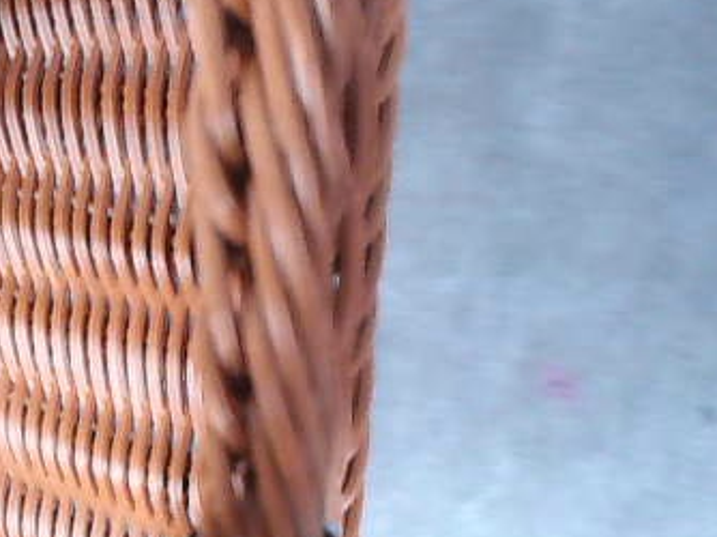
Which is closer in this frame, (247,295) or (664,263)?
(247,295)

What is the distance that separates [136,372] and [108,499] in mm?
27

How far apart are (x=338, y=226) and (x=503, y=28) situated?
0.165 meters

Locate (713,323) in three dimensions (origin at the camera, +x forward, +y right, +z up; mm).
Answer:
(243, 85, -14)

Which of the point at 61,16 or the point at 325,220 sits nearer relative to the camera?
the point at 325,220

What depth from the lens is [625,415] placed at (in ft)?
0.828

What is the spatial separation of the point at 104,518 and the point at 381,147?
103 mm

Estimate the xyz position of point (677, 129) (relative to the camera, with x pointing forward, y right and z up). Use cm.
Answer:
(24.2, 7.5, 3.2)

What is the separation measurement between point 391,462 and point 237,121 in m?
0.192

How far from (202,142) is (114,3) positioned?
81 millimetres

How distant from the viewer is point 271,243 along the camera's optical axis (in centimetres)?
9.8

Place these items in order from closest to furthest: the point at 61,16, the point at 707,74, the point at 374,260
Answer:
the point at 374,260, the point at 61,16, the point at 707,74

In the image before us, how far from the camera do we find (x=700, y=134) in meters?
0.240

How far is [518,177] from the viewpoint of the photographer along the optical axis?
255 mm

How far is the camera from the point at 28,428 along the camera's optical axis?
0.190 m

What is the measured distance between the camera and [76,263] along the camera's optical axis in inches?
7.05

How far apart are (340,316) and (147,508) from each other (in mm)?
81

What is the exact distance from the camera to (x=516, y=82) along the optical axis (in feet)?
0.830

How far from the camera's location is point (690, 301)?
244 mm

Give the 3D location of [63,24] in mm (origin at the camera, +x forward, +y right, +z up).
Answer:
(177, -54, 44)

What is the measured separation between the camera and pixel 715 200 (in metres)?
0.240

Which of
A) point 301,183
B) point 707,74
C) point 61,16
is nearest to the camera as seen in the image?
point 301,183

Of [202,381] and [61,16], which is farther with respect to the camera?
[61,16]
